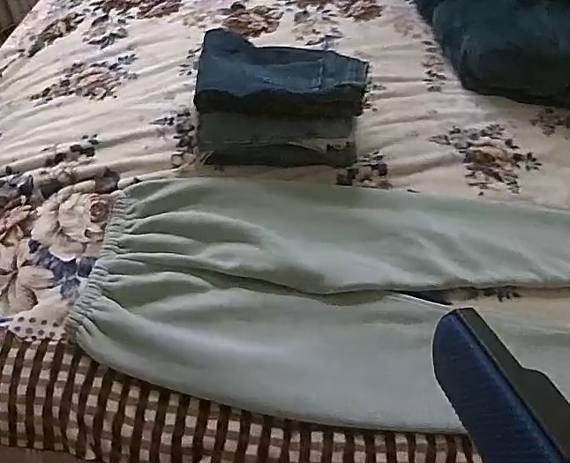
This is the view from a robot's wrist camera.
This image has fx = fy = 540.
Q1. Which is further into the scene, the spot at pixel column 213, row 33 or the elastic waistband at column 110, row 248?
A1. the spot at pixel column 213, row 33

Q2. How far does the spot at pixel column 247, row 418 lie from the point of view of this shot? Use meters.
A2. approximately 0.721 meters

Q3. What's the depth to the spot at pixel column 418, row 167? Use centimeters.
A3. approximately 105.9 centimeters

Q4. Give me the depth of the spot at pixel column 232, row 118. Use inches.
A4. approximately 38.4 inches

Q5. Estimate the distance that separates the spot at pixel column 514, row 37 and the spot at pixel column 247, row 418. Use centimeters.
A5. approximately 99.2 centimeters

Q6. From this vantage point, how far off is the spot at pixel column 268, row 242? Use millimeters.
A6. approximately 925 millimeters

